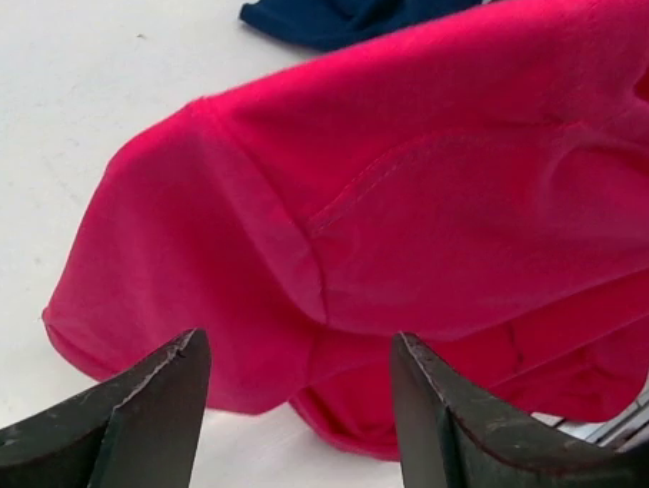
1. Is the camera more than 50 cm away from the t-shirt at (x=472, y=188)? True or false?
false
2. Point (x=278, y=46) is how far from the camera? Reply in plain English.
60.0 cm from the camera.
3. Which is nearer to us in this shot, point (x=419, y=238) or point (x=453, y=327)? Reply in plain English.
It's point (x=419, y=238).
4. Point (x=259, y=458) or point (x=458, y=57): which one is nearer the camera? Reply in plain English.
That would be point (x=458, y=57).
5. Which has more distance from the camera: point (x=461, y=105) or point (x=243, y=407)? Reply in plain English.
My answer is point (x=243, y=407).
